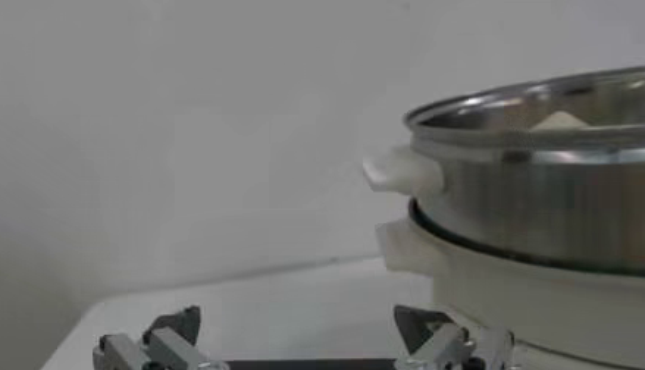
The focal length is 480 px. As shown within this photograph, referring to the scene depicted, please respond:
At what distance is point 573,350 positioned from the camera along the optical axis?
28.0cm

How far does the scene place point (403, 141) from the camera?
0.663 m

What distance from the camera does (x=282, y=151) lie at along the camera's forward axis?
0.656 metres

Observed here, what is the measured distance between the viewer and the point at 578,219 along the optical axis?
0.255m

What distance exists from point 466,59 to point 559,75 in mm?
121

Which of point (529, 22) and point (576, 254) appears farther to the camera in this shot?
point (529, 22)

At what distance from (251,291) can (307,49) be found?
32.5 cm

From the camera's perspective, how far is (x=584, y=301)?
26.7 centimetres

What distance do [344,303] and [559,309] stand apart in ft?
1.049

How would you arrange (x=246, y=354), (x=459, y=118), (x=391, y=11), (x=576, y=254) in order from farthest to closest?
(x=391, y=11) → (x=246, y=354) → (x=459, y=118) → (x=576, y=254)

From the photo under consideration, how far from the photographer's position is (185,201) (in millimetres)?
663

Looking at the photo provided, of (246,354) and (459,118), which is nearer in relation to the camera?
(459,118)

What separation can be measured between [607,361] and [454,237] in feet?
0.341

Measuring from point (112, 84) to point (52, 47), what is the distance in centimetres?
9.2

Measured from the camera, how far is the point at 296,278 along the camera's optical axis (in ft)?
2.153

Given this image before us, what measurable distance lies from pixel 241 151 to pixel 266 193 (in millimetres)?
66

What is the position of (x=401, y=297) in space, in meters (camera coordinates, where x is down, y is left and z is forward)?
(0.130, -0.090, 0.566)

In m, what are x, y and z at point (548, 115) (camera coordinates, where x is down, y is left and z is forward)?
(-0.064, -0.206, 0.466)

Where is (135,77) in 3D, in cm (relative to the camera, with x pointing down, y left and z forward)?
(-14.4, 24.9, 62.4)

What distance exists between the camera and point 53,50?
61.1 cm

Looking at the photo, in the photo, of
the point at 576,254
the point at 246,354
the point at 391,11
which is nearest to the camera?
the point at 576,254

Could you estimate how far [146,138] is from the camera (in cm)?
64.1

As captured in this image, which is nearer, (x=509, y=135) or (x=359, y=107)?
(x=509, y=135)
